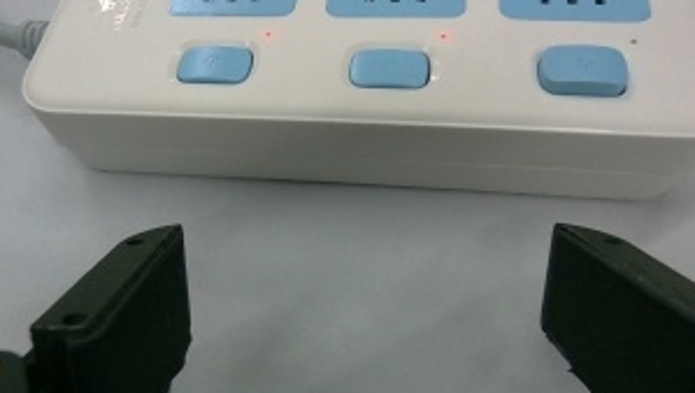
- i need the depth for the power strip @ (382, 59)
No need to be exact.
- 0.12 metres
- What's the range from the camera to pixel (368, 54)? No need to be exact.
- 0.12 metres
- Give me the range from the camera to pixel (568, 156). No need to be exact.
- 0.12 metres
- Of the two, pixel (417, 73) and pixel (70, 336), which one is farther back?
- pixel (417, 73)
- How far away does pixel (475, 310) sit from the point where this was shot? No need to be exact.
- 0.12 metres
- Could you estimate how far pixel (8, 224) is from the camera? No need to be exact.
- 0.14 metres
- How far away does pixel (312, 275) sit from the point where this was shot? No need to be exact.
- 0.13 metres
